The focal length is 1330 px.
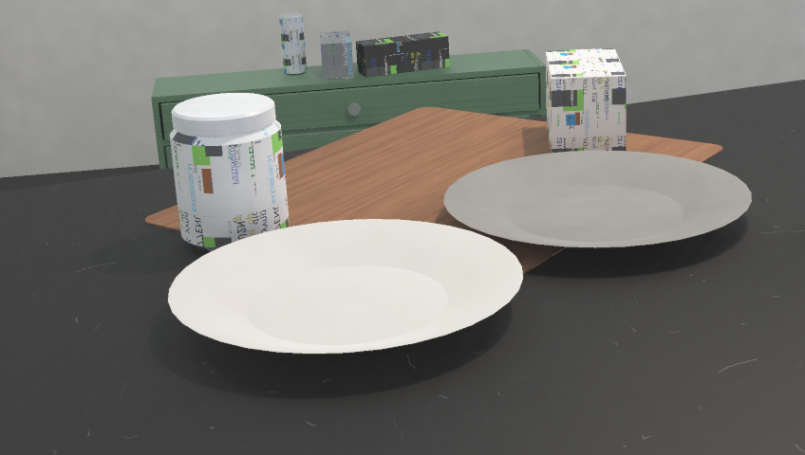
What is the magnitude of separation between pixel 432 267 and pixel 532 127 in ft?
1.277

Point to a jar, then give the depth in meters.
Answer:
[228,169], 0.979 meters

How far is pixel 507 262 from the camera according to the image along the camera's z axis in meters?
0.902

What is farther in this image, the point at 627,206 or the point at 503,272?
the point at 627,206

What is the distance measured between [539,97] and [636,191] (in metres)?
1.949

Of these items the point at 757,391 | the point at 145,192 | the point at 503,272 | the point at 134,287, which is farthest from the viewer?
the point at 145,192

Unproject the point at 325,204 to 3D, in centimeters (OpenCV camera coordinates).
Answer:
(-6.4, -1.9, 110.2)

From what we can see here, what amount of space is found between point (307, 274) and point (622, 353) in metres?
0.246

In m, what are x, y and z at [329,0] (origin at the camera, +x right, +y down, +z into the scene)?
(-0.222, -0.694, 4.071)

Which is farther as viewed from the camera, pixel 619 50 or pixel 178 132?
pixel 619 50

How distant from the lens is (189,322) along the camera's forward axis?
32.69 inches

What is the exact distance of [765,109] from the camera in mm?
1310

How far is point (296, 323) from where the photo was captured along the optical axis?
86.3cm

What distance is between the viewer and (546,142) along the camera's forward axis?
1.238 meters

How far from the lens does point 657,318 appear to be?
855mm

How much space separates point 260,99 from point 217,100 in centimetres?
3.3

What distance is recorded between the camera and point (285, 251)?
96.4cm

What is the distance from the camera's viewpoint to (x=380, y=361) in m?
0.815
